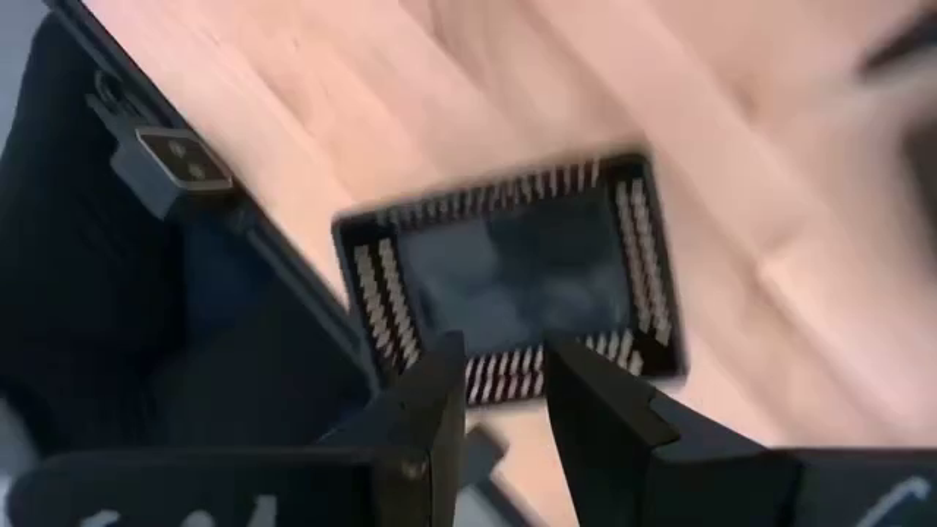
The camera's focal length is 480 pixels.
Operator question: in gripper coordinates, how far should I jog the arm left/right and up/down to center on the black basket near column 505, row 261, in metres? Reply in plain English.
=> Aligning the claw with the black basket near column 505, row 261 in the gripper frame takes 0.013 metres to the right and 0.038 metres down.
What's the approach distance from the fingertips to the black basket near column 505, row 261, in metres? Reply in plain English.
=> The approach depth from the fingertips to the black basket near column 505, row 261 is about 0.164 metres.
